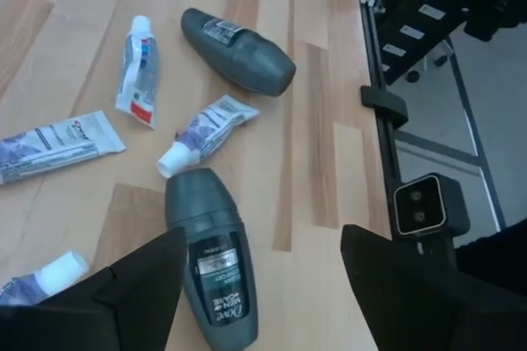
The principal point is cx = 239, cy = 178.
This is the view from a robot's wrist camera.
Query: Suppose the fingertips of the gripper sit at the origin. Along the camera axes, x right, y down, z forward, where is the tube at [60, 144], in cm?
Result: [-12.6, -4.1, 9.3]
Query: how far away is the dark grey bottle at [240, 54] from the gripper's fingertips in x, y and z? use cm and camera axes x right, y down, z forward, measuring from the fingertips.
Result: [-0.9, -12.1, 15.0]
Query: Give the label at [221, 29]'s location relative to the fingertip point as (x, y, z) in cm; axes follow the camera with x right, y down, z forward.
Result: [-2.6, -14.7, 16.0]
